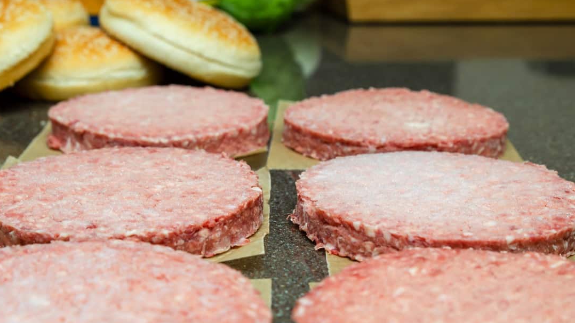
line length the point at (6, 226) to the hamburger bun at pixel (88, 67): 21.0 cm
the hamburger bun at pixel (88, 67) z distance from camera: 63.7 cm
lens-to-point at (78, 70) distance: 63.7 cm
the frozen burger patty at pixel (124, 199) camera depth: 46.8 cm
